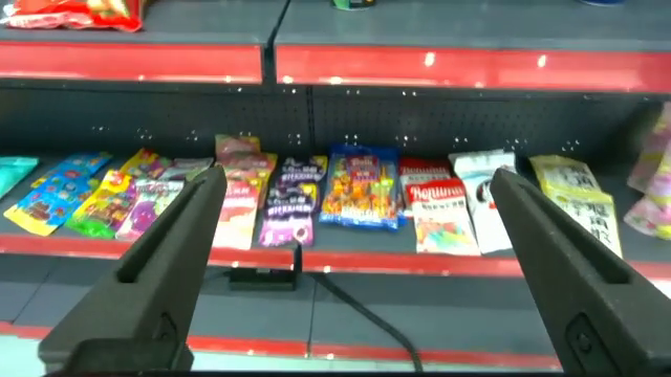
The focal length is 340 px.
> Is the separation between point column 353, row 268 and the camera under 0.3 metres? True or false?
False.
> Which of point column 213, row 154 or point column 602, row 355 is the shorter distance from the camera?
Point column 602, row 355.
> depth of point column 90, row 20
0.405 metres.
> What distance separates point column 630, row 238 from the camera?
0.697 metres.
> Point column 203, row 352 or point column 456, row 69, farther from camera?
Point column 203, row 352.
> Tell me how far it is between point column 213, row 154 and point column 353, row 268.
0.476 metres.
